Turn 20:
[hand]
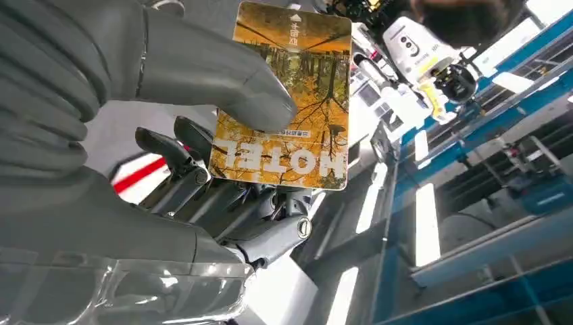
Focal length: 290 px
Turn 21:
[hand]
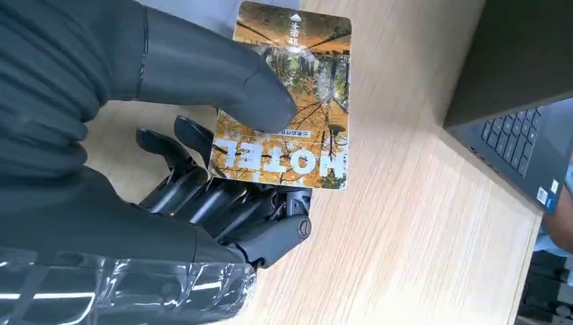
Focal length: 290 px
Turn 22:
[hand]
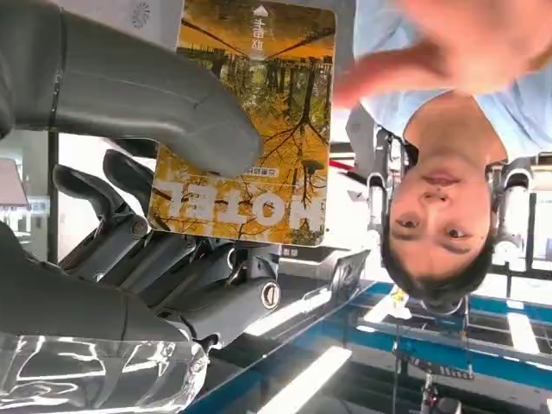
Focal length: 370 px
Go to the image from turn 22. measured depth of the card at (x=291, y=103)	0.12m
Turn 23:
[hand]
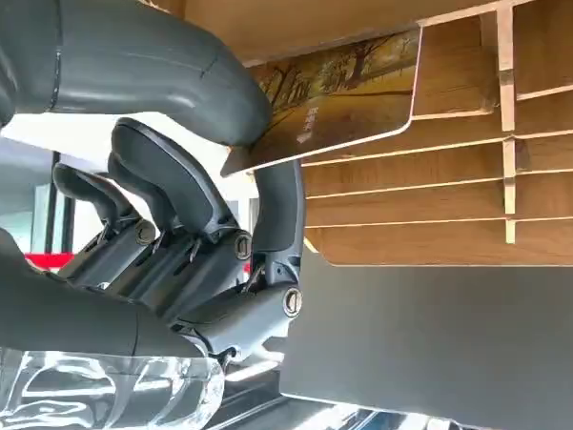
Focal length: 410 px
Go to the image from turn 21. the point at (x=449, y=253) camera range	0.31m
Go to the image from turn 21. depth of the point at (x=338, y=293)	0.23m
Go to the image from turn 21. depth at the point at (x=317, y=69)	0.13m
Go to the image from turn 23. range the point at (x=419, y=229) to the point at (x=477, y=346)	0.10m
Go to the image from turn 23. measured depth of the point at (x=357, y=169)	0.19m
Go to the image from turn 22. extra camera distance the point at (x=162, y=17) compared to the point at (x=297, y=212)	1.07m
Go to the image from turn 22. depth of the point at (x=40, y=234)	3.04m
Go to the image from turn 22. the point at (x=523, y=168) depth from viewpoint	1.45m
